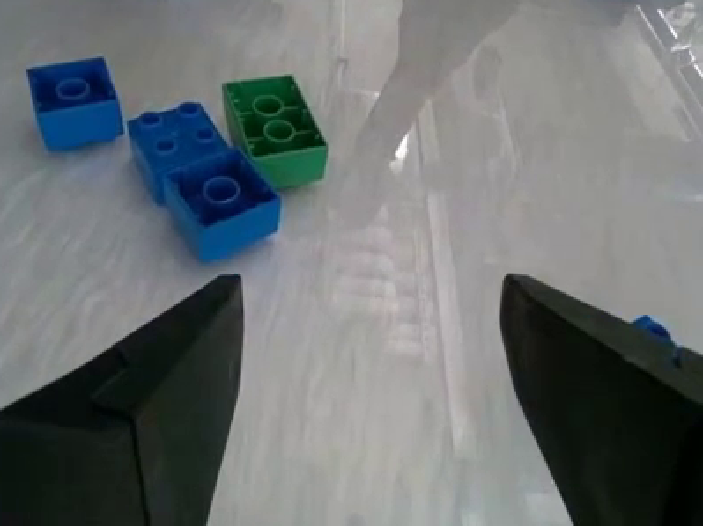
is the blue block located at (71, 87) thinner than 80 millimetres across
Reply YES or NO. YES
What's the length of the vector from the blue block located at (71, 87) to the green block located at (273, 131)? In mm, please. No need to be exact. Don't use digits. eighty-seven millimetres
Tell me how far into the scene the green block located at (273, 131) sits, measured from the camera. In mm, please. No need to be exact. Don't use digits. two hundred thirty-two millimetres
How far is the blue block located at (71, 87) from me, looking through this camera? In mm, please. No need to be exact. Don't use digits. two hundred thirty-eight millimetres
